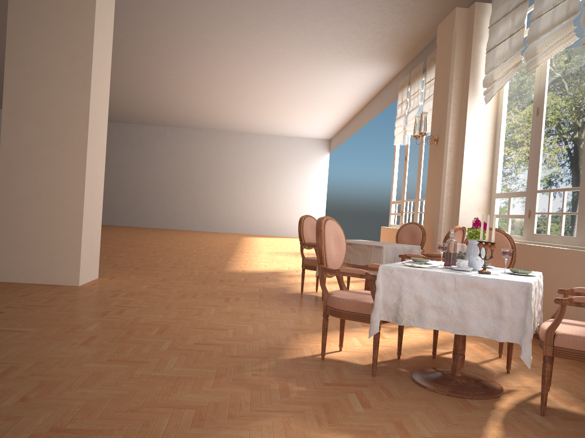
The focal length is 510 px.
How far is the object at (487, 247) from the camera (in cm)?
272.5
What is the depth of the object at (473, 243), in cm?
291.2
